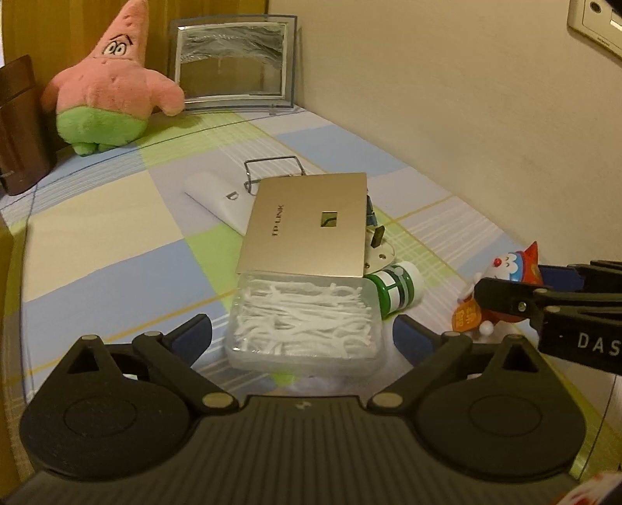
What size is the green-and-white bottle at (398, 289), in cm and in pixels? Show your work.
Physical size ≈ 3.0 cm
Edge pixels: (389, 265), (406, 307)
Size in pixels = √((406 − 389)² + (307 − 265)²) = 45 px
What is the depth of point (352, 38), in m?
0.337
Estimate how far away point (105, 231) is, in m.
0.227
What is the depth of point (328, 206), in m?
0.208
